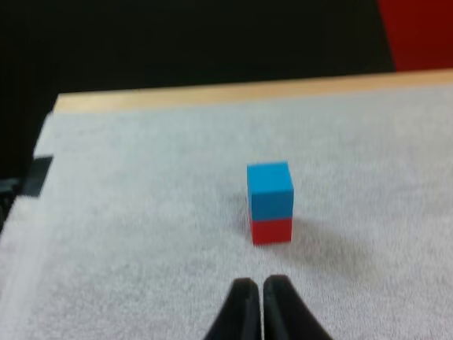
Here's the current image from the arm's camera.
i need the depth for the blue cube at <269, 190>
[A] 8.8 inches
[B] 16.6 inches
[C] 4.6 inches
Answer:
[B] 16.6 inches
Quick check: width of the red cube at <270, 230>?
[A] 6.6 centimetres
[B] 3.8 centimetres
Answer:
[B] 3.8 centimetres
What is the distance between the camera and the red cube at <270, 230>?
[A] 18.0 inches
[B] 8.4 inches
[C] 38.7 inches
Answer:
[A] 18.0 inches
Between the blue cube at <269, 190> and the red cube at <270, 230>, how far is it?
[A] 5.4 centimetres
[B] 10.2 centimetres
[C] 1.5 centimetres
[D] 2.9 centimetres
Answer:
[A] 5.4 centimetres
